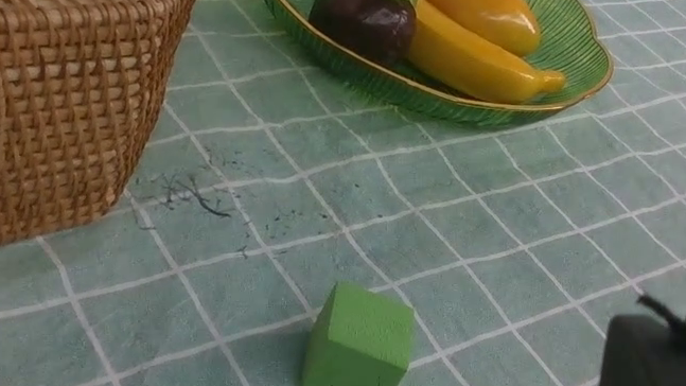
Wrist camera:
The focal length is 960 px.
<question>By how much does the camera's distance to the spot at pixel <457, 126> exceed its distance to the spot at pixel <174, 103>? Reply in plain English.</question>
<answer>It's 76mm deeper.</answer>
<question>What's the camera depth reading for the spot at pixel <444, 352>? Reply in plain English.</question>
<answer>Roughly 437mm.</answer>
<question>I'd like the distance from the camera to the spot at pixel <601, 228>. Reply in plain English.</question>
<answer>Looks like 548mm.</answer>
